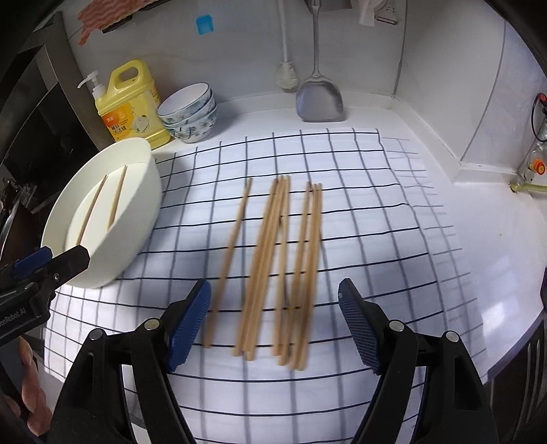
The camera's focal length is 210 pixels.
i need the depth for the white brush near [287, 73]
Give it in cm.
34.3 cm
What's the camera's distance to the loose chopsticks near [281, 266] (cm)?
23.4 cm
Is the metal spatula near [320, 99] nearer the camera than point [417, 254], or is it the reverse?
point [417, 254]
